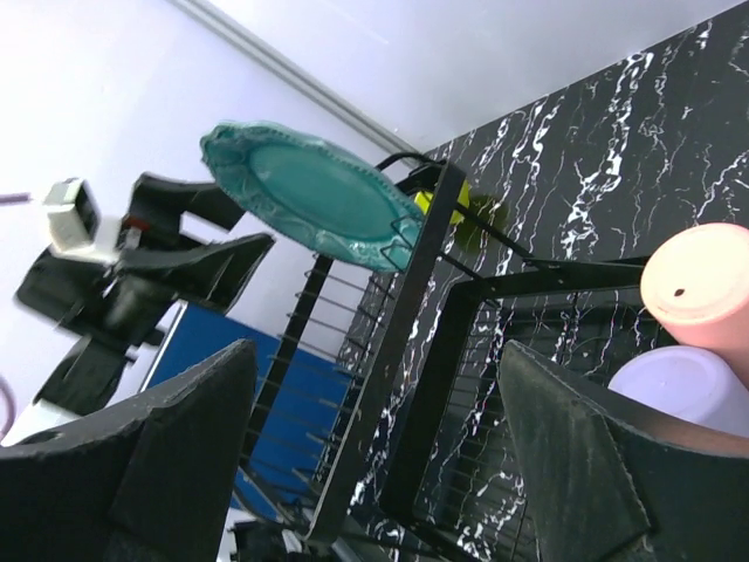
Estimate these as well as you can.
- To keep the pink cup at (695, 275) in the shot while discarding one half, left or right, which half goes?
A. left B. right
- A.
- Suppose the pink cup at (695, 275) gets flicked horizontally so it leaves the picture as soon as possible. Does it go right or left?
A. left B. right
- B.
